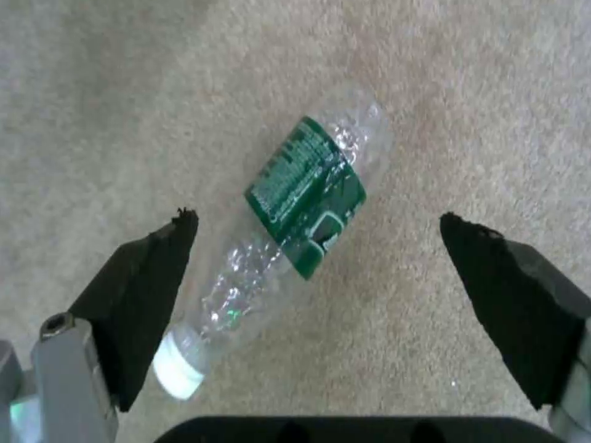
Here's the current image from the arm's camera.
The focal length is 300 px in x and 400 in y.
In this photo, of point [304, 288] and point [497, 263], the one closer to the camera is point [497, 263].
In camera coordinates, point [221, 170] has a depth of nine inches.
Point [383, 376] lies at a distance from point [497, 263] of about seven inches.
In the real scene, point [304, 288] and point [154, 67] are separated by six inches, point to point.
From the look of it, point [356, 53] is ten inches from the camera.
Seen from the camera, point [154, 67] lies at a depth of eight inches.
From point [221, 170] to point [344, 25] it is five inches.
